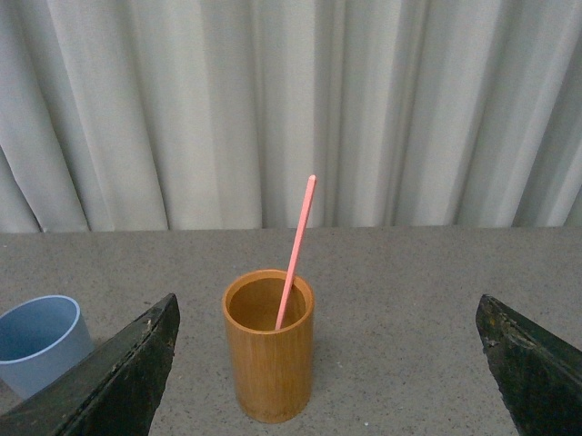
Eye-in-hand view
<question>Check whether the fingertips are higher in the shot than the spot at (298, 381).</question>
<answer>yes</answer>
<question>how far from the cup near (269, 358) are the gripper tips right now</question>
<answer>219 mm</answer>
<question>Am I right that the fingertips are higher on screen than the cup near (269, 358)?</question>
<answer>yes</answer>
